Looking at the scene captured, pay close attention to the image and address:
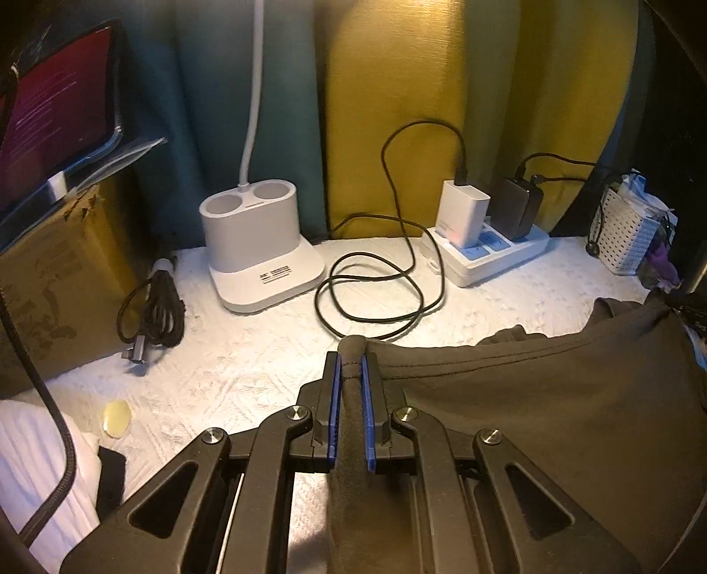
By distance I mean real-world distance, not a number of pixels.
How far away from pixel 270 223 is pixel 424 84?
18.0cm

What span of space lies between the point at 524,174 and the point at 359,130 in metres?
0.200

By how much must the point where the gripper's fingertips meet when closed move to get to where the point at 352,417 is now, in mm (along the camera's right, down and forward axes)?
(1, 34, 6)

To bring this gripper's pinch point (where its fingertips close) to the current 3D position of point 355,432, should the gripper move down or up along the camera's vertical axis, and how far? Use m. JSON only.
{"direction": "down", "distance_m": 0.042}

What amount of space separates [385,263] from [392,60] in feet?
0.631

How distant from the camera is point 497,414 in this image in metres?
0.142

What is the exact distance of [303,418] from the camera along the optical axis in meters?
0.077

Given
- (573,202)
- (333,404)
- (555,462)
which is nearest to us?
(333,404)

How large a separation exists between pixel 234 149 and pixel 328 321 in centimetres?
17.2

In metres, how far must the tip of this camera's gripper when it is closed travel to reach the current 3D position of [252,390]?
0.082

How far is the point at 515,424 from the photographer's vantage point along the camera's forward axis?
13.6 centimetres

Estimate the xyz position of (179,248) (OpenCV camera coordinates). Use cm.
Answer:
(-20.0, -5.0, 26.7)

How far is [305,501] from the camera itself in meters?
0.116

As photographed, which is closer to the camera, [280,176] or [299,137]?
[299,137]

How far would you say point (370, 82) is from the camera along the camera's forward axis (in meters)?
0.173

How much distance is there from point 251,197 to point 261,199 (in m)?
0.011

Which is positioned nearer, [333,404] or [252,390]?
[333,404]

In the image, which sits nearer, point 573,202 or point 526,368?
point 526,368

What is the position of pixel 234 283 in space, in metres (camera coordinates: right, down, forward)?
(-0.103, -0.007, 0.223)

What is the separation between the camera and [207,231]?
0.682ft

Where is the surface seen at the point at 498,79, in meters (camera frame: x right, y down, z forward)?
(0.148, -0.214, 0.180)

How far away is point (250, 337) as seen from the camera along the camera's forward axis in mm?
196

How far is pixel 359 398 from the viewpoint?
0.141 meters

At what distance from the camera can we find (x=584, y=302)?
0.237 meters

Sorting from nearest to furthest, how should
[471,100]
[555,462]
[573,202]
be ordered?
[555,462] < [471,100] < [573,202]

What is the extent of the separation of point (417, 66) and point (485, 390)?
0.241 metres

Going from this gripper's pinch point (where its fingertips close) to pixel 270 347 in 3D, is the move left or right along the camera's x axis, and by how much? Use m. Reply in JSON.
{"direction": "left", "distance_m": 0.060}
